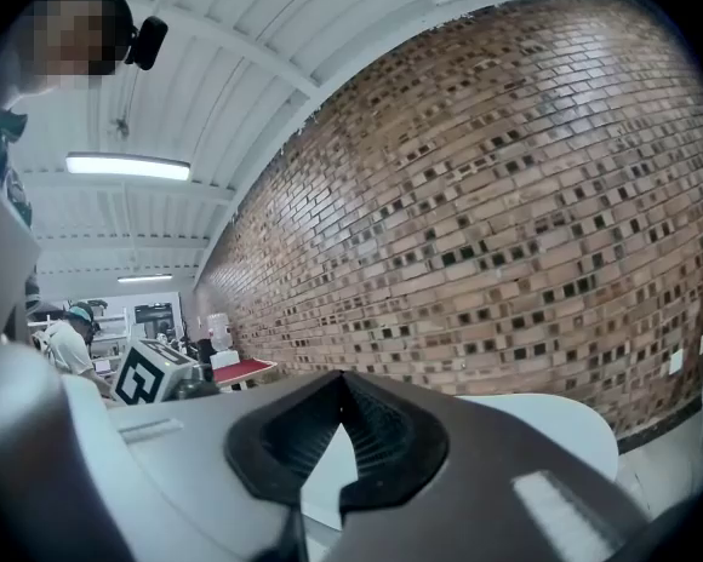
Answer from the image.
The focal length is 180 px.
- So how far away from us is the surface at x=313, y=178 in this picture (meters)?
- Around 1.078 meters.
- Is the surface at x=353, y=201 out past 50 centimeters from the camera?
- yes
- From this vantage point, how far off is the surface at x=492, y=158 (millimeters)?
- Around 528 millimeters.
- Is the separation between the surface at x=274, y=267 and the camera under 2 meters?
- yes
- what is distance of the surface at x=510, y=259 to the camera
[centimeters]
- 53.5 centimeters from the camera.
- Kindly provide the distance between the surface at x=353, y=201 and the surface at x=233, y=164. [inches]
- Just about 71.3 inches.
